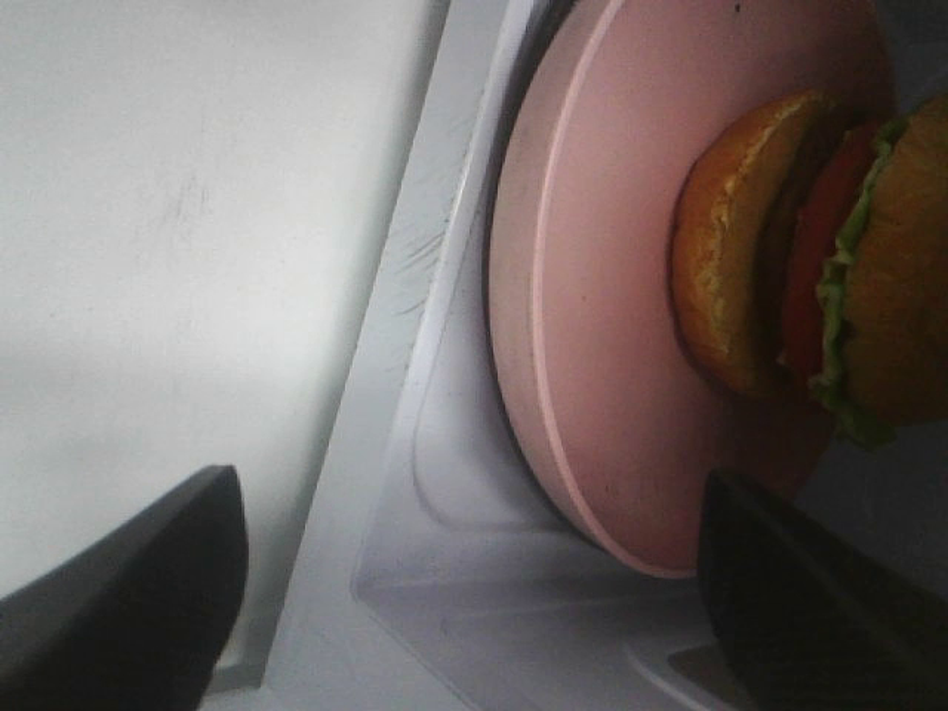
Seen from the wrist camera, the pink plate seen at (608,311) is offset from the fingertips by 1.9 inches to the right.
To grasp the burger seen at (800,252), the jaws have to slide right.
In the gripper's forward direction, the gap from the tips to the pink plate seen at (608,311) measures 5.3 inches.
